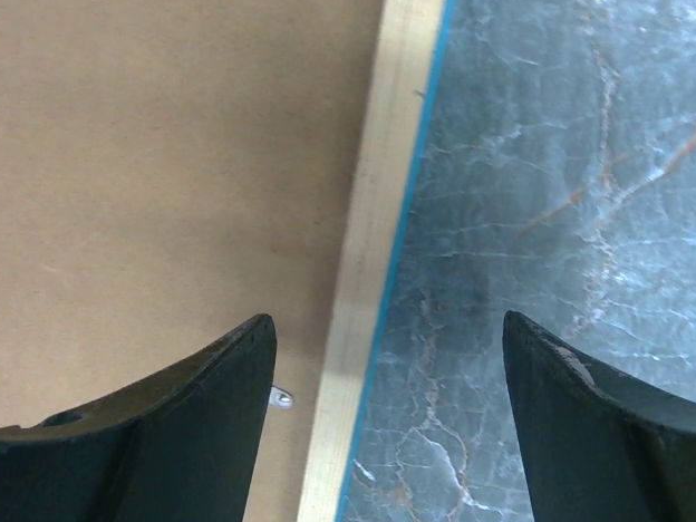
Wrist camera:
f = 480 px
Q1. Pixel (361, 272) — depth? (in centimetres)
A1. 16.3 centimetres.

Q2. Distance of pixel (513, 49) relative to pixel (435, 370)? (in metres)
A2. 0.106 metres.

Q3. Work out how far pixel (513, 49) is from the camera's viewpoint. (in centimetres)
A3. 12.8 centimetres.

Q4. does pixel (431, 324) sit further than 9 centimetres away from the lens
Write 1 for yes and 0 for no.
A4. 1

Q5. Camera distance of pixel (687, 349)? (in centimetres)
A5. 14.1 centimetres.

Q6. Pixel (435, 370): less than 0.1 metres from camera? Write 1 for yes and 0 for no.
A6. 0

